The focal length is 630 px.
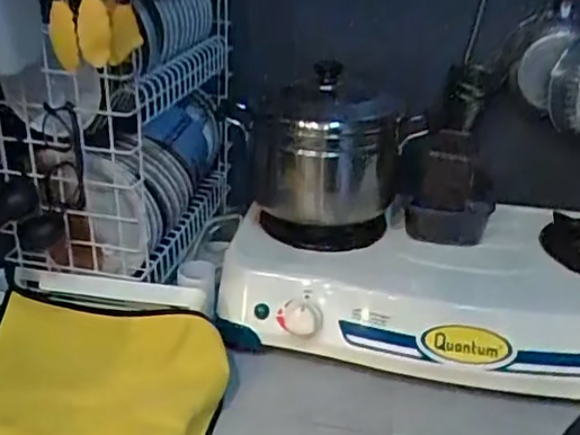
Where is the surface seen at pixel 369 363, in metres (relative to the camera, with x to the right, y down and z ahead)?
(0.110, 0.201, 0.869)

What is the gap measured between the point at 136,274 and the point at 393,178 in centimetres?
41.8

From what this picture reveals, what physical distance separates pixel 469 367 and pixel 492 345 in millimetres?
43

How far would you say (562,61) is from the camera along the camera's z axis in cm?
105.6

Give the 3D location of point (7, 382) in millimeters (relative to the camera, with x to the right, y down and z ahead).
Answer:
(-347, 203, 769)

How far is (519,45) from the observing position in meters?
1.117

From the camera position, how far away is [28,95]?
0.807m

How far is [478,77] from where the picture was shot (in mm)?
1112

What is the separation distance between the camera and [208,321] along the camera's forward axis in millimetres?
820

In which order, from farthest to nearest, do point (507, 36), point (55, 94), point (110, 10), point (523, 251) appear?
point (507, 36) > point (523, 251) > point (55, 94) > point (110, 10)

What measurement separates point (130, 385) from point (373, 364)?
325 millimetres

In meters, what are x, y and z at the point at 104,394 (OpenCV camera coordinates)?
(-0.227, 0.217, 0.766)

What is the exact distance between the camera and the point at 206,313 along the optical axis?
0.864 m

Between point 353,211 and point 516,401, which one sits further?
point 353,211

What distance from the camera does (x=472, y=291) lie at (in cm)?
87.8

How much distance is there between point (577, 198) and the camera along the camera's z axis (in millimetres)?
1114

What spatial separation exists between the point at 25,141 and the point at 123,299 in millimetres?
251

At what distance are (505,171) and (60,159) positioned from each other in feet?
2.380

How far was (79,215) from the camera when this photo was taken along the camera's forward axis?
867mm

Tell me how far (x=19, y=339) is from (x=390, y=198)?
0.575 m

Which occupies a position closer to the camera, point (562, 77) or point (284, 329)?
point (284, 329)

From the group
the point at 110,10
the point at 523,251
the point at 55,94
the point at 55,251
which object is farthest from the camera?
the point at 523,251

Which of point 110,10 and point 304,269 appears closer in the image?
point 110,10
